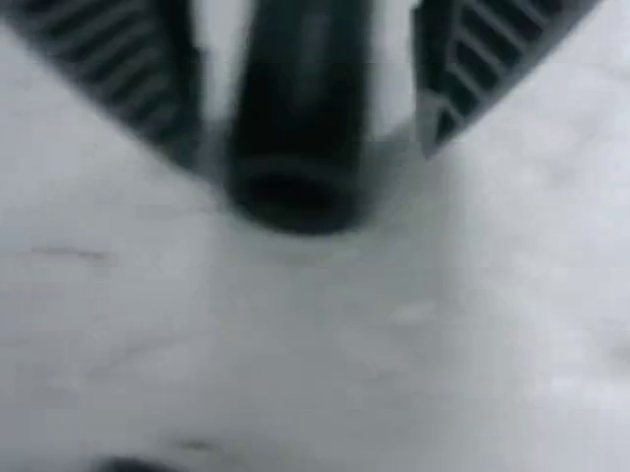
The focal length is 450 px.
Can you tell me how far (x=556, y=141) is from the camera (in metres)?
0.099

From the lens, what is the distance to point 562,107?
97 millimetres

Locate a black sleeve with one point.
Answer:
[296,129]

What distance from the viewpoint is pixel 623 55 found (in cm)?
9.3
